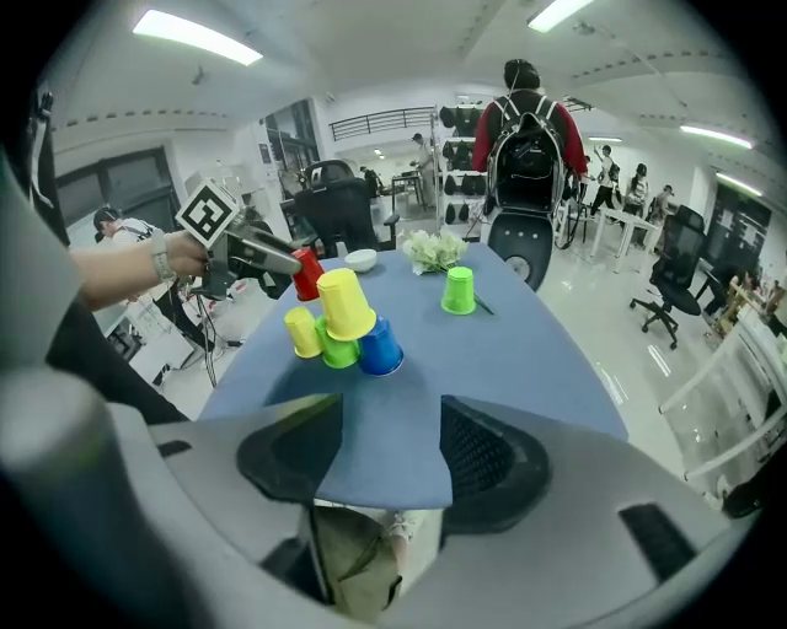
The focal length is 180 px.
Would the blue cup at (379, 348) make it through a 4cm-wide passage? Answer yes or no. No
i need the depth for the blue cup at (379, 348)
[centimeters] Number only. 26.3
